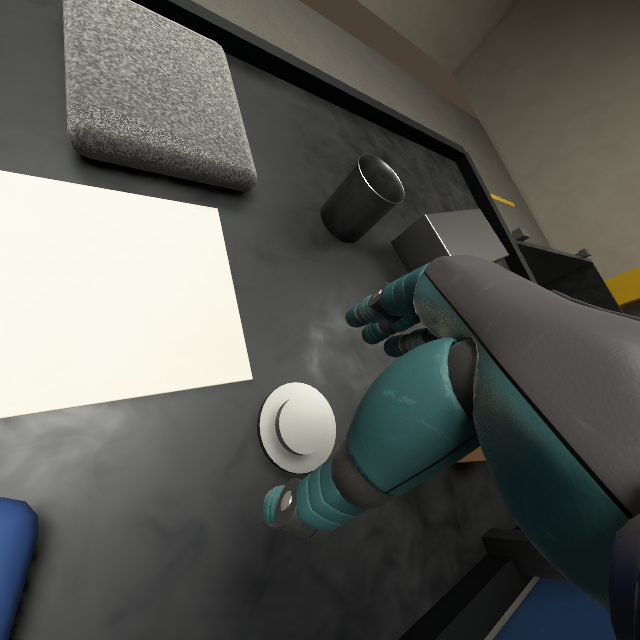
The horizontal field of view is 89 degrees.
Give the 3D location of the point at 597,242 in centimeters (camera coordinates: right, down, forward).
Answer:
(351.5, -98.2, 407.8)

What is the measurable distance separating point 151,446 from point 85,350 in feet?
0.344

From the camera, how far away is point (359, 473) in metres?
0.093

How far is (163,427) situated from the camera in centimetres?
30.1

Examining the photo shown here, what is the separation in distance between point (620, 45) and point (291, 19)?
4.018 metres

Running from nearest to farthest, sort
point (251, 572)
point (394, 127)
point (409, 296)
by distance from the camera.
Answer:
point (409, 296)
point (251, 572)
point (394, 127)

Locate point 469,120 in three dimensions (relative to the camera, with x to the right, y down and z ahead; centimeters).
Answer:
(225.7, -301.2, 486.0)

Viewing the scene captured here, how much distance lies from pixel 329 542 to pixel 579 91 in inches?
236.66

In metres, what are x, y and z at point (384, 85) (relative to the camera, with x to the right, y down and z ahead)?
(0.695, -2.525, 3.466)

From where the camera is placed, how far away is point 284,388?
0.377 m

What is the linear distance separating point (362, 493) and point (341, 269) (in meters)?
0.460

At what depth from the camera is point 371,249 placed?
0.602m

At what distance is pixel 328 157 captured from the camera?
65.0 centimetres

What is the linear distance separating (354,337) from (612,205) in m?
5.157

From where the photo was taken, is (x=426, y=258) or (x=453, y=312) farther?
(x=426, y=258)

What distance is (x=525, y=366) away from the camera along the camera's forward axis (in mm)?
61

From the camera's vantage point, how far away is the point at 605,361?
5.2 centimetres

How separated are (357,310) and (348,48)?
13.832ft

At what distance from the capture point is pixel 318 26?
3.128 metres

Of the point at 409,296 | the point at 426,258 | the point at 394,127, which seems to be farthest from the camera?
the point at 394,127

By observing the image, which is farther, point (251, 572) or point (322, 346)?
point (322, 346)

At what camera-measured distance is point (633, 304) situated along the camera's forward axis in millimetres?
3832

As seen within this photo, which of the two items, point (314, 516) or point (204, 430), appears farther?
point (204, 430)
